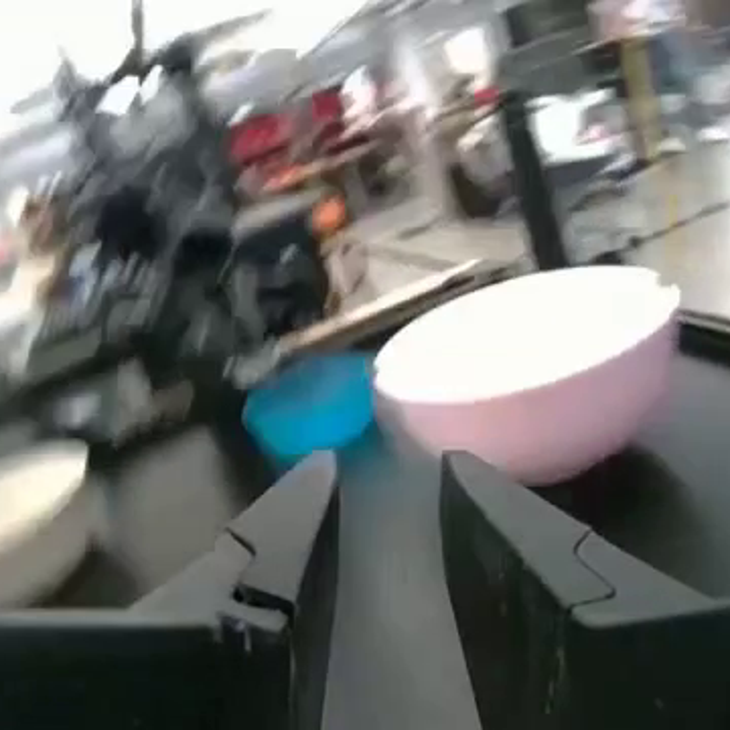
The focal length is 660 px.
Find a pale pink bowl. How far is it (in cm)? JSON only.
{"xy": [540, 406], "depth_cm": 34.0}
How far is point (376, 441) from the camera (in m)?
0.52
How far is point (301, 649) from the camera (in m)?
0.07
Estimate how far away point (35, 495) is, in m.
0.62
